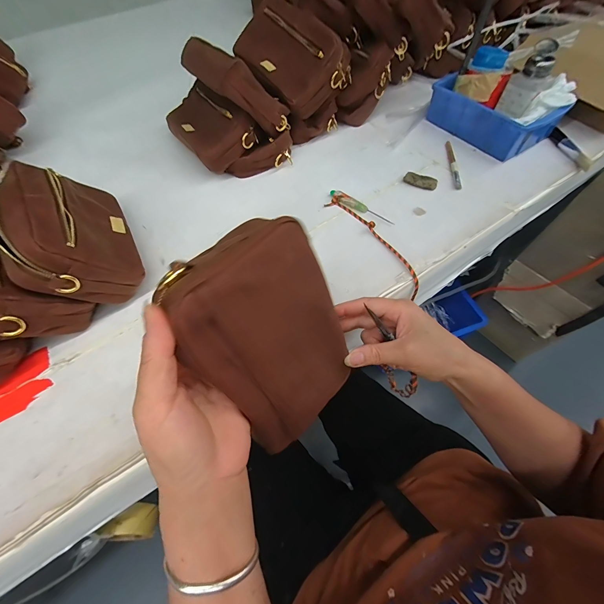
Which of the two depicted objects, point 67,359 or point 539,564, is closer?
point 539,564

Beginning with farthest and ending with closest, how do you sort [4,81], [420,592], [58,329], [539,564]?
[4,81]
[58,329]
[420,592]
[539,564]

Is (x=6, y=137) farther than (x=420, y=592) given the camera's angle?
Yes

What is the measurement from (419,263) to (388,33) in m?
0.424

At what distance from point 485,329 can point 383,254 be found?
975 mm

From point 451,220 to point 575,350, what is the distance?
148.0cm

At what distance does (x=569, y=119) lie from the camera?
56.4 cm

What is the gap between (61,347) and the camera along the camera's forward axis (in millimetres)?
361

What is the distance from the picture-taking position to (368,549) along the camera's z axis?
1.065ft

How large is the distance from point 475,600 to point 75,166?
30.16 inches

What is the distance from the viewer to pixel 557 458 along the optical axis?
0.288 meters

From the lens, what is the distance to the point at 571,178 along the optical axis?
49.0cm

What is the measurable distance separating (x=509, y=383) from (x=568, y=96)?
51.6 centimetres

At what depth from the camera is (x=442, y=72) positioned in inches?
26.59

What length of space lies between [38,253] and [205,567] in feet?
0.999

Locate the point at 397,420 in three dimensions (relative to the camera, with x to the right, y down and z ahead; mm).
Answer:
(170, 212, 525)

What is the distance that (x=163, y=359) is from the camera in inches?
6.40

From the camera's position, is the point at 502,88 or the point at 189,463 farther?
the point at 502,88

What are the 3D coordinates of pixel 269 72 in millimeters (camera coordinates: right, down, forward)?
(-56, -392, 501)

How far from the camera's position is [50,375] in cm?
34.2

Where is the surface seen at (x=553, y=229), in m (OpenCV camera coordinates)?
(0.639, -0.184, 0.744)

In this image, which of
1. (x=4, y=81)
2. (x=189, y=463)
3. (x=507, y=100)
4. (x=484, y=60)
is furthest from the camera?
(x=4, y=81)

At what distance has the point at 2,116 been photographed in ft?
1.730
